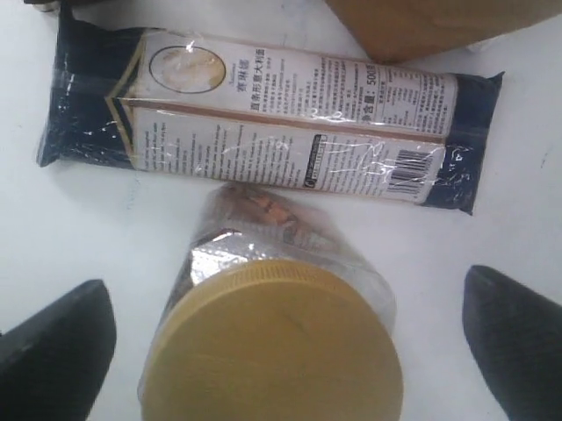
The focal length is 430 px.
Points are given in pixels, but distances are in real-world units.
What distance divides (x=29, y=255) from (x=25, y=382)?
0.25m

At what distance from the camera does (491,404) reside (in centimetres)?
35.5

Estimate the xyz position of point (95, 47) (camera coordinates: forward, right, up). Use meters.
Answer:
(0.258, -0.109, 0.085)

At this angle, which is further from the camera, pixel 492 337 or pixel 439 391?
pixel 439 391

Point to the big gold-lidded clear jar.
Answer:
[268,352]

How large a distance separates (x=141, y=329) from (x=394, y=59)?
0.837 ft

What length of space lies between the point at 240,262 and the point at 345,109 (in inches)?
5.64

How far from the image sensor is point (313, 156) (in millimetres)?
282

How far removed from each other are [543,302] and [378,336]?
0.07m

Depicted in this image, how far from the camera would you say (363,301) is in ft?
0.51

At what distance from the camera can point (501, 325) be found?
0.333 feet

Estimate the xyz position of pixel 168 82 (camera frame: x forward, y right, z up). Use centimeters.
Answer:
(26.1, -6.8, 6.6)

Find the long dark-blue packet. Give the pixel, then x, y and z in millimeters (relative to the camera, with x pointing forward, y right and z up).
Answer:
[264,118], at (268, -10, 45)

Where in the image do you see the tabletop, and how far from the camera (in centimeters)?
[80, 220], 29.7 centimeters

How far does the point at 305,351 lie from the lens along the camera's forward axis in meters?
0.15

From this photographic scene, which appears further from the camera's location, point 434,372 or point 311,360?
point 434,372

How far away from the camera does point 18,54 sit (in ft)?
0.91

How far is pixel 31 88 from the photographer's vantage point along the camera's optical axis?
28.0 cm

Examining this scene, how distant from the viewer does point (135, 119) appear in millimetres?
263

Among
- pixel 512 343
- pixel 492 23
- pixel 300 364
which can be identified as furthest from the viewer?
pixel 492 23
